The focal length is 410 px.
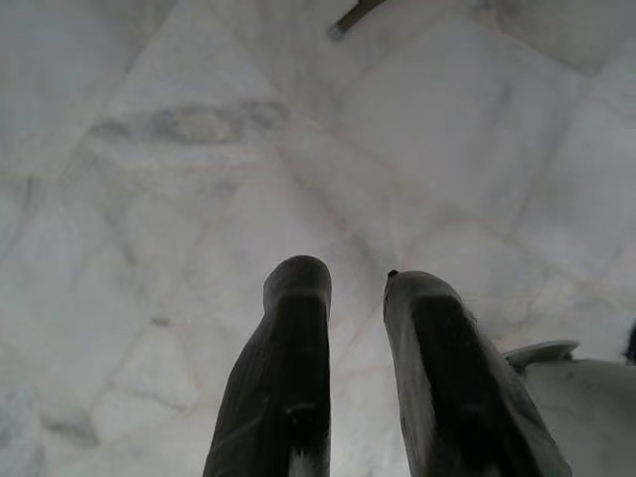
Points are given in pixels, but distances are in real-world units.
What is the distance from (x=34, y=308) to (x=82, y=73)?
0.49m

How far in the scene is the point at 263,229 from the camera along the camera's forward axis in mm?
668

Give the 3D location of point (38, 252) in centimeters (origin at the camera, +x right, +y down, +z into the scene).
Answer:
(-55.3, 2.9, 77.6)

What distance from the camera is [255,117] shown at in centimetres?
69.4

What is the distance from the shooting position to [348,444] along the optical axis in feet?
2.00

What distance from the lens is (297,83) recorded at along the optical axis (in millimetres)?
689

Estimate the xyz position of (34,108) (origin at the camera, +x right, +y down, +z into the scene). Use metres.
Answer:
(-0.602, -0.272, 0.833)

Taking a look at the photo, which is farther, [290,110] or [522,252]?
[290,110]

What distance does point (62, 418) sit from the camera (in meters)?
0.69

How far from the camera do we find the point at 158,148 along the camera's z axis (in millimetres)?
737

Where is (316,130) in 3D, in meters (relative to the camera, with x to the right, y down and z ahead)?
(-0.007, -0.181, 0.673)

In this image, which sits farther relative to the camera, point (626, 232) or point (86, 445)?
point (86, 445)

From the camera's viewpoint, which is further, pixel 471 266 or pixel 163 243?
pixel 163 243

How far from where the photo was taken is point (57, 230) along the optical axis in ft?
2.54

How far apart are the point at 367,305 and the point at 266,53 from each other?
18.71 inches

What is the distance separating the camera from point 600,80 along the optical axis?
621mm

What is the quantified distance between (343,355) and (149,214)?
1.372 feet

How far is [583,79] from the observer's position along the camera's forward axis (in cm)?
62.5

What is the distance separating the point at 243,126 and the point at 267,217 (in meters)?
0.17

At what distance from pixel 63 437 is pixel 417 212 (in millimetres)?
716

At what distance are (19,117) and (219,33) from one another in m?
0.47
